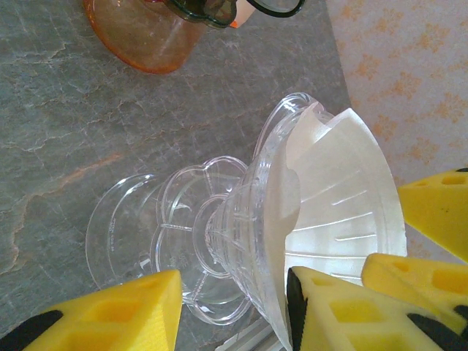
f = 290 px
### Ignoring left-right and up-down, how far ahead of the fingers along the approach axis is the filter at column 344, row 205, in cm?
6.8 centimeters forward.

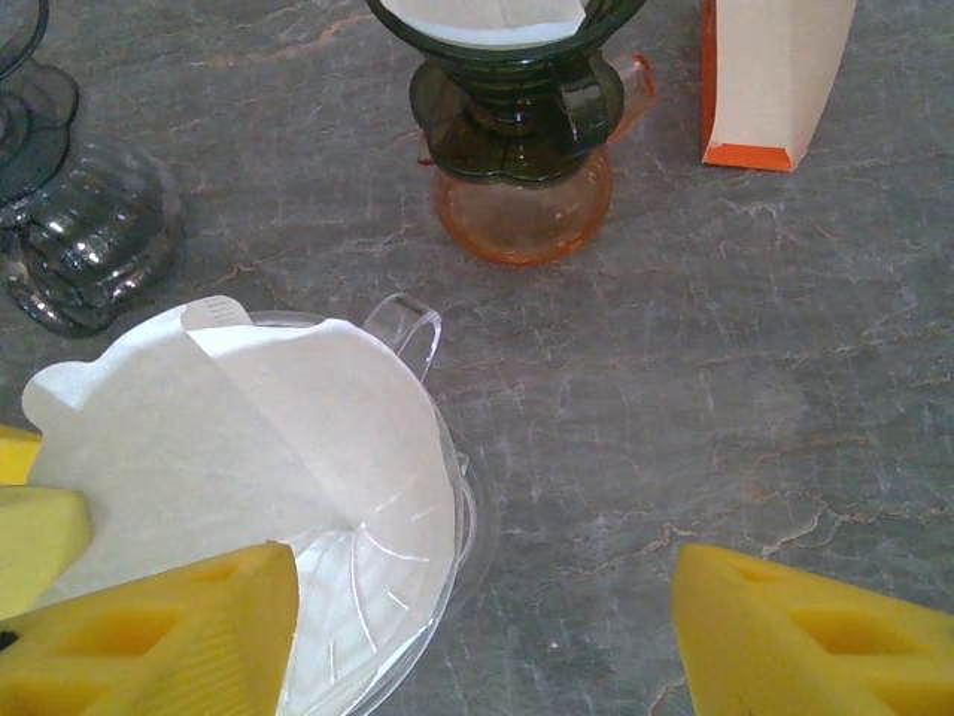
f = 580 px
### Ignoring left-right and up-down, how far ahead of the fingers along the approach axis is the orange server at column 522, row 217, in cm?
27.0 centimeters forward.

